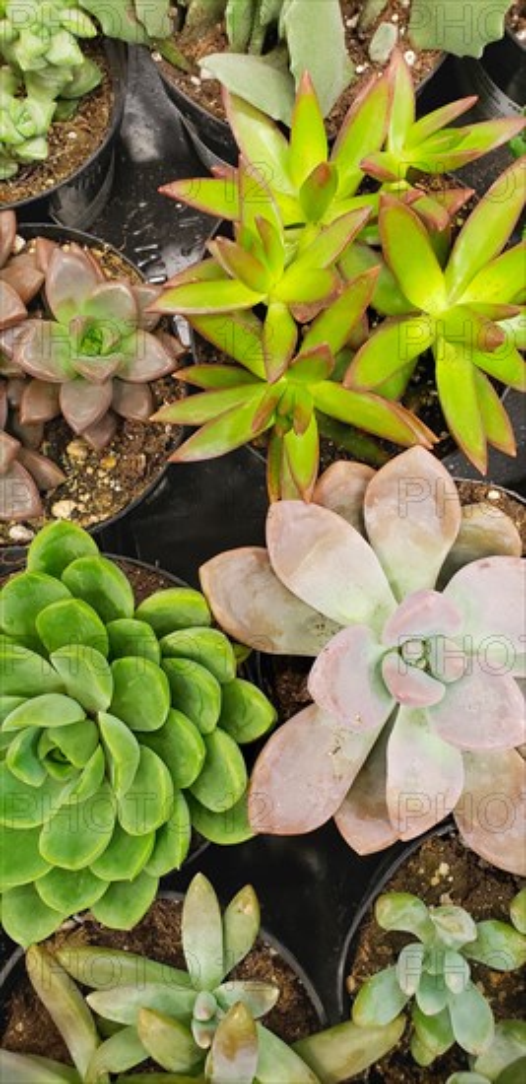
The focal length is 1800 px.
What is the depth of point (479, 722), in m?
0.480
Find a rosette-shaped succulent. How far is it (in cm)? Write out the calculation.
Location: (91, 349)
Edges: (85, 251), (97, 448)
Apparent span = √((97 - 85)² + (448 - 251)²) = 197 px
True span ≈ 6.0 cm
Distance from the camera = focal length × true span / apparent span = 1800 × 6.0 / 197 = 54.8 cm
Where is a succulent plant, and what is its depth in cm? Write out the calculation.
Location: (284, 391)
Edges: (154, 414), (402, 406)
Apparent span = √((402 - 154)² + (414 - 406)²) = 248 px
True span ≈ 7.3 cm
Distance from the camera = focal length × true span / apparent span = 1800 × 7.3 / 248 = 53.0 cm
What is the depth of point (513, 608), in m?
0.488
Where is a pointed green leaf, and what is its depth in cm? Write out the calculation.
Location: (203, 935)
Edges: (199, 874), (207, 988)
Apparent span = √((207 - 199)² + (988 - 874)²) = 114 px
True span ≈ 3.2 cm
Distance from the camera = focal length × true span / apparent span = 1800 × 3.2 / 114 = 50.5 cm
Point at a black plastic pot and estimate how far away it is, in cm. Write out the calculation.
Location: (219, 131)
Edges: (184, 123), (446, 81)
Apparent span = √((446 - 184)² + (123 - 81)²) = 265 px
True span ≈ 8.9 cm
Distance from the camera = focal length × true span / apparent span = 1800 × 8.9 / 265 = 60.5 cm
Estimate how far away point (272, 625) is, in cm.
51.0
